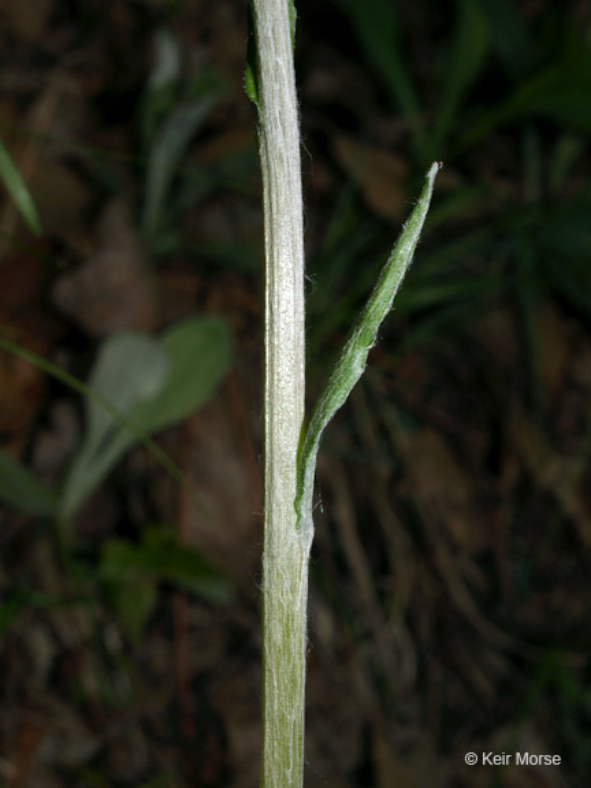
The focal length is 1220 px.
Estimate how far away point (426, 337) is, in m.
0.21
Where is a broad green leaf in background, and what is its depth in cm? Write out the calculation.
Position in the image: (145, 394)
Edge pixels: (60, 512), (215, 319)
Size in the image = sqrt((215 - 60)**2 + (512 - 319)**2) = 248 px
True size ~ 3.5 cm
Depth = focal length * true size / size in the image = 1220 * 3.5 / 248 = 17.2 cm
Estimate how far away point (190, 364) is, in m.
0.17
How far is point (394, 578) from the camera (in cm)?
19.8
